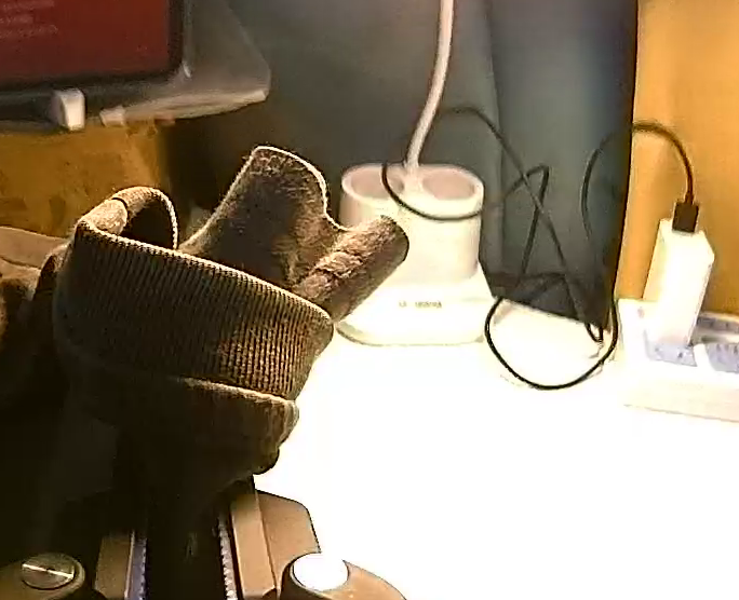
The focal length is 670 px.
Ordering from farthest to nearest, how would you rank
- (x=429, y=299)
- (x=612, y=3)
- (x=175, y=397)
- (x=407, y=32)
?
(x=429, y=299) > (x=407, y=32) > (x=612, y=3) > (x=175, y=397)

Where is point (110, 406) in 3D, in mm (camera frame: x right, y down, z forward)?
(-38, 16, 93)

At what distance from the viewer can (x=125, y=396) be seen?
0.092 m

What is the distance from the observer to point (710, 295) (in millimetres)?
378

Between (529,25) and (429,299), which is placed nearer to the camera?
(529,25)

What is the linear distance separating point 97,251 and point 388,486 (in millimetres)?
241

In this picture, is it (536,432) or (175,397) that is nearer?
(175,397)

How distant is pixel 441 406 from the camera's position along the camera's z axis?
0.354m

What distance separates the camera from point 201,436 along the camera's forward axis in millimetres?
94

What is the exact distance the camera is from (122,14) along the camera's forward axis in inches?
12.77

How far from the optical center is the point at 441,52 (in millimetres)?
347

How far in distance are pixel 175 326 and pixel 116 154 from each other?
0.279 metres

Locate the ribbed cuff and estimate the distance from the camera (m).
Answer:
(195, 318), 0.091 m

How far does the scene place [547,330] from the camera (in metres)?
0.411

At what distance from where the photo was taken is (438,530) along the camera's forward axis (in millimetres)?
286

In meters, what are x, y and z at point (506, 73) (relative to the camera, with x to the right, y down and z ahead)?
(0.084, -0.126, 0.365)

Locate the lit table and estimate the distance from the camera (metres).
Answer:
(616, 534), 0.284 metres

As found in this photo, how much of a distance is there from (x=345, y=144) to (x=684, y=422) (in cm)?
27.1

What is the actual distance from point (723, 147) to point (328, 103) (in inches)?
9.62
